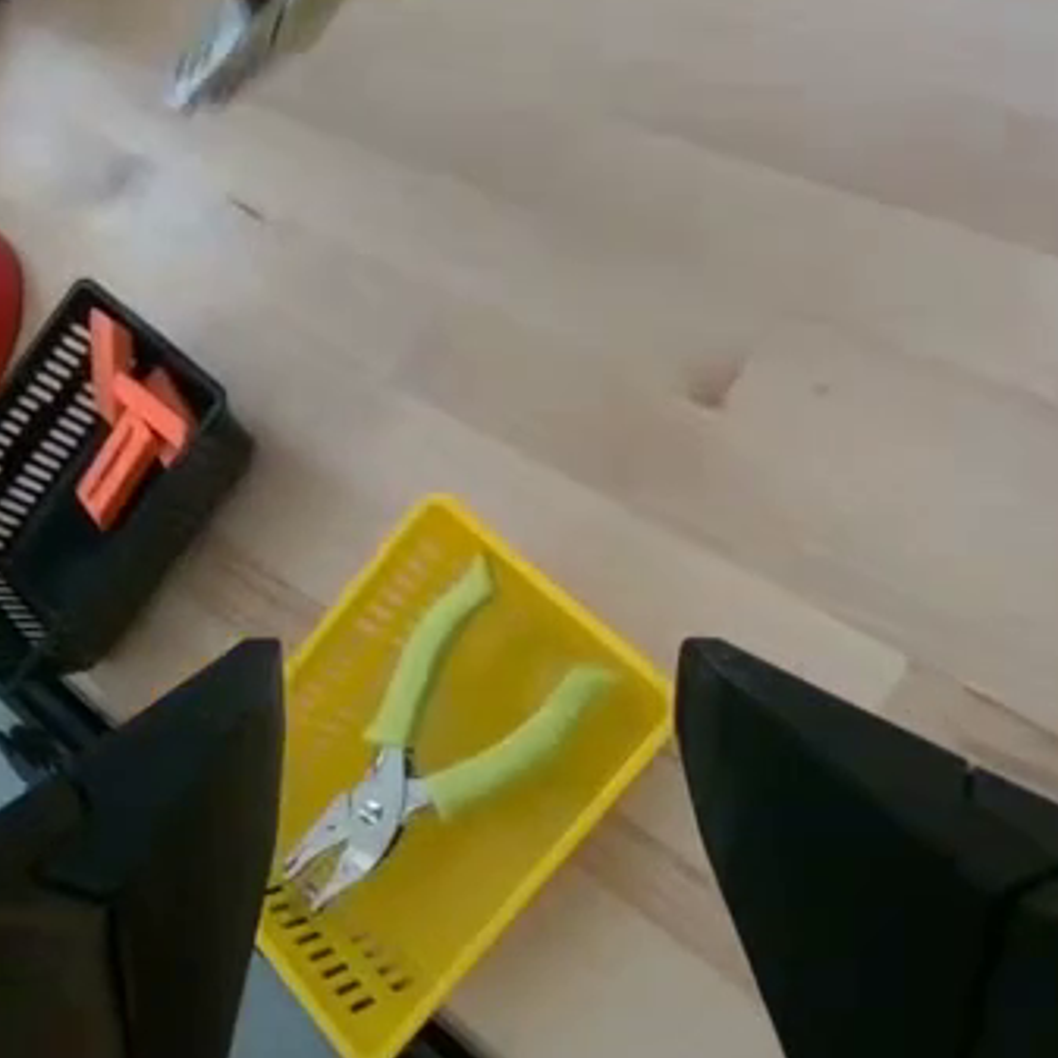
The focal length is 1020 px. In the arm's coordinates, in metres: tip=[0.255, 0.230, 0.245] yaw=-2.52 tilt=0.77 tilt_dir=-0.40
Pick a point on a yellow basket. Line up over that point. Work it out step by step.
Yellow basket: at (372, 959)
Going straight down, the gripper lands at: (786, 763)
Offset right in the picture ≈ -0.139 m
Offset up in the picture ≈ -0.065 m
Picture right, in the arm's axes = (cos(yaw), sin(yaw)) = (cos(-2.52), sin(-2.52)) = (-0.813, -0.582)
Picture up, in the arm's axes = (-sin(yaw), cos(yaw)) = (0.582, -0.813)
Move = offset right × picture right + offset up × picture up = -0.139 × (-0.813, -0.582) + (-0.065) × (0.582, -0.813) = (0.075, 0.134) m
Goal = tip + move = (0.255, 0.230) + (0.075, 0.134) = (0.330, 0.364) m
Length of the move = √(0.075² + 0.134²) = 0.154 m
Lined up already (within 0.02 m)? 0.154 ≥ 0.02, so no
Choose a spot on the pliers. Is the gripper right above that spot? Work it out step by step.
Pliers: at (356, 830)
Going straight down, the gripper lands at: (786, 763)
Offset right in the picture ≈ -0.135 m
Offset up in the picture ≈ -0.022 m
Picture right, in the arm's axes = (cos(yaw), sin(yaw)) = (cos(-2.52), sin(-2.52)) = (-0.813, -0.582)
Picture up, in the arm's axes = (-sin(yaw), cos(yaw)) = (0.582, -0.813)
Move = offset right × picture right + offset up × picture up = -0.135 × (-0.813, -0.582) + (-0.022) × (0.582, -0.813) = (0.097, 0.096) m
Goal = tip + move = (0.255, 0.230) + (0.097, 0.096) = (0.352, 0.326) m
Length of the move = √(0.097² + 0.096²) = 0.136 m
Lined up (within 0.02 m)? 0.136 ≥ 0.02, so no
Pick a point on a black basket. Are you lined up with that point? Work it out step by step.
Black basket: at (42, 582)
Going straight down, the gripper lands at: (786, 763)
Offset right in the picture ≈ -0.326 m
Offset up in the picture ≈ 0.087 m
Picture right, in the arm's axes = (cos(yaw), sin(yaw)) = (cos(-2.52), sin(-2.52)) = (-0.813, -0.582)
Picture up, in the arm's axes = (-sin(yaw), cos(yaw)) = (0.582, -0.813)
Move = offset right × picture right + offset up × picture up = -0.326 × (-0.813, -0.582) + 0.087 × (0.582, -0.813) = (0.316, 0.119) m
Goal = tip + move = (0.255, 0.230) + (0.316, 0.119) = (0.571, 0.349) m
Length of the move = √(0.316² + 0.119²) = 0.338 m
Lined up (within 0.02 m)? 0.338 ≥ 0.02, so no
